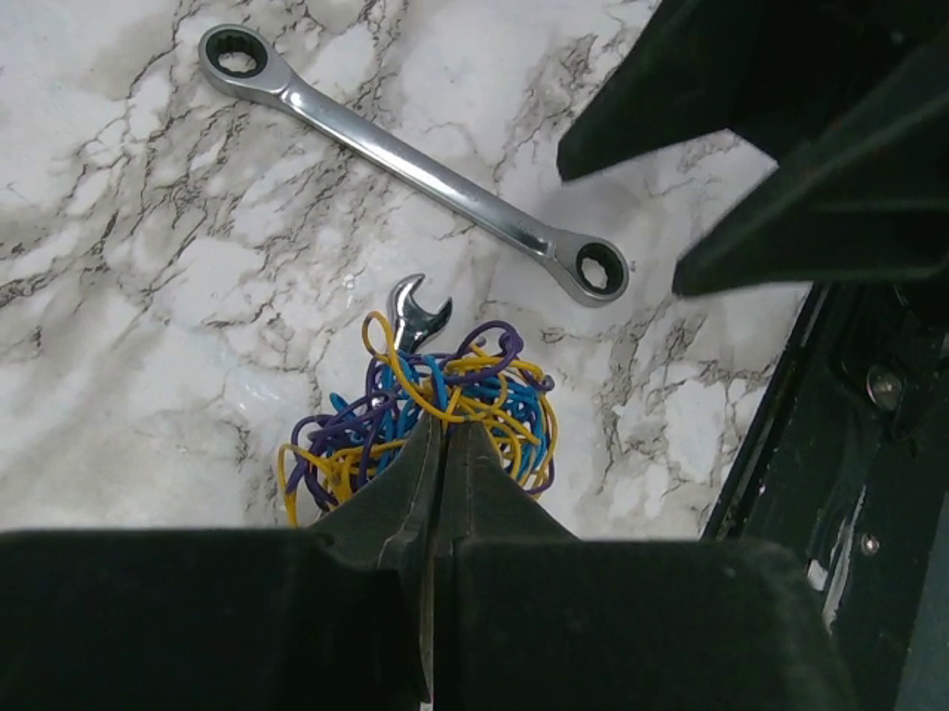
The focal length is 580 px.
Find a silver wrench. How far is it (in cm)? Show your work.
Location: (272, 85)
Opposite edges: (202, 40), (623, 289)
Size in the image = √((623 − 202)² + (289 − 40)²) = 489 px
Physical size ≈ 23.1 cm
Distance from the camera = focal length × physical size ÷ size in the image = 580 × 23.1 ÷ 489 = 27.4 cm
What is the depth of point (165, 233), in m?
0.241
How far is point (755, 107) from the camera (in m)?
0.211
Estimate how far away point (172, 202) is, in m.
0.245
